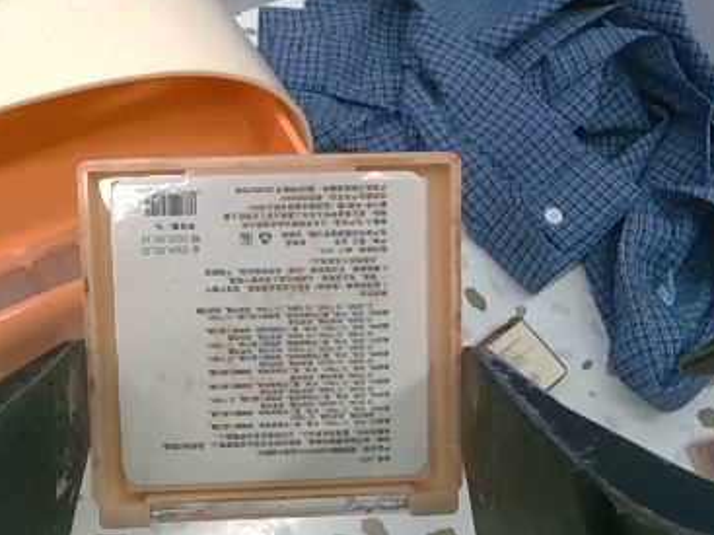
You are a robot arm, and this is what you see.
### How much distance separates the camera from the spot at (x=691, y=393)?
about 53.5 cm

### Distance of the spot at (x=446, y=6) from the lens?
about 65.7 cm

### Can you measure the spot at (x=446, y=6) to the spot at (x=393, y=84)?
about 10.1 cm

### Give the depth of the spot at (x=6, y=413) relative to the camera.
about 10.2 cm

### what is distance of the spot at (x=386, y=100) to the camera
about 60.4 cm

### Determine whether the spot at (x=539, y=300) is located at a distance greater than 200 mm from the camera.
yes

